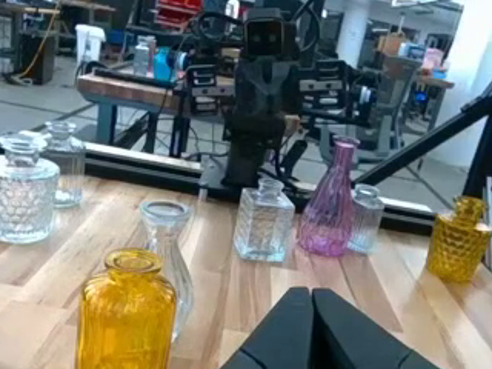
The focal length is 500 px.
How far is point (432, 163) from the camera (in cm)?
443.8
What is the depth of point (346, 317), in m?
0.088
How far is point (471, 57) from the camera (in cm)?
412.5
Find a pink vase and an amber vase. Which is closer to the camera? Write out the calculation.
Pink vase: at (326, 217), depth ≈ 62.3 cm
Amber vase: at (129, 295), depth ≈ 30.2 cm
Comparison: 30.2 < 62.3
Answer: amber vase
